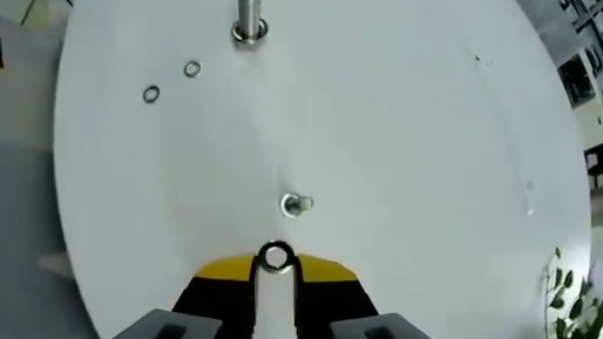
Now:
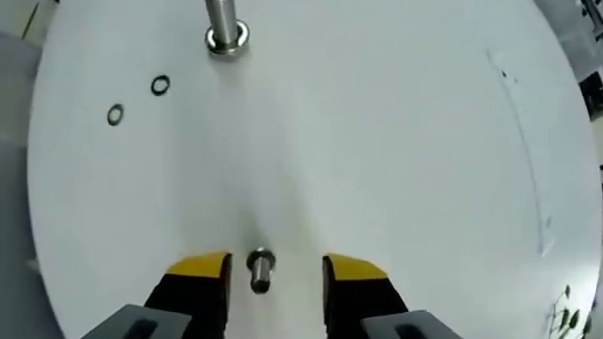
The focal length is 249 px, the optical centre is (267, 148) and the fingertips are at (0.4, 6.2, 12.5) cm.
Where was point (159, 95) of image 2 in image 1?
[191, 77]
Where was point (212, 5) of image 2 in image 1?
[243, 3]
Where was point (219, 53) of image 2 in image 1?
[243, 42]
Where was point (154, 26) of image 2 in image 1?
[179, 20]
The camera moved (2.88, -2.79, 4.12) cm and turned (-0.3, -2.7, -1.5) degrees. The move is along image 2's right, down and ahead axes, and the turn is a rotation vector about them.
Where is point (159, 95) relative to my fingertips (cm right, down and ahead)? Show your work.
Same point in image 1: (191, 77)
Lens distortion: too large to triangulate
Depth ≈ 19.0 cm
Right of the camera ≈ -9.0 cm
Down from the camera ≈ -4.4 cm
From the fingertips = (right, down, depth) - fingertips = (-9.0, -4.4, 19.0) - (0.4, 6.2, 12.5) = (-9.4, -10.6, 6.5) cm
Between the fingers? no
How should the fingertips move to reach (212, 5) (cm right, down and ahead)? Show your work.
Same point in image 1: (243, 3)
Lens distortion: too large to triangulate
Depth ≈ 14.2 cm
Right of the camera ≈ -3.6 cm
Down from the camera ≈ -9.5 cm
From the fingertips = (right, down, depth) - fingertips = (-3.6, -9.5, 14.2) - (0.4, 6.2, 12.5) = (-4.0, -15.7, 1.7) cm
Between the fingers? no
